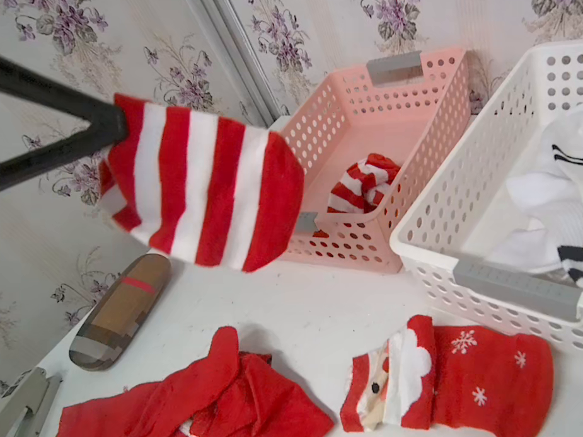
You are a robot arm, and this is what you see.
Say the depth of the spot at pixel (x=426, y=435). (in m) 0.288 metres.
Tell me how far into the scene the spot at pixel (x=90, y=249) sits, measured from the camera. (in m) 0.708 metres.
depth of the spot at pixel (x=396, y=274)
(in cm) 41.4 centimetres.
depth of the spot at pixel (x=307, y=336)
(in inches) 16.2 inches.
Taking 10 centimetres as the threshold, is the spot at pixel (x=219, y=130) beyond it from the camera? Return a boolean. True
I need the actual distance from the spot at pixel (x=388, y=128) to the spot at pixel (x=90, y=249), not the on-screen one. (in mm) 490 millimetres.
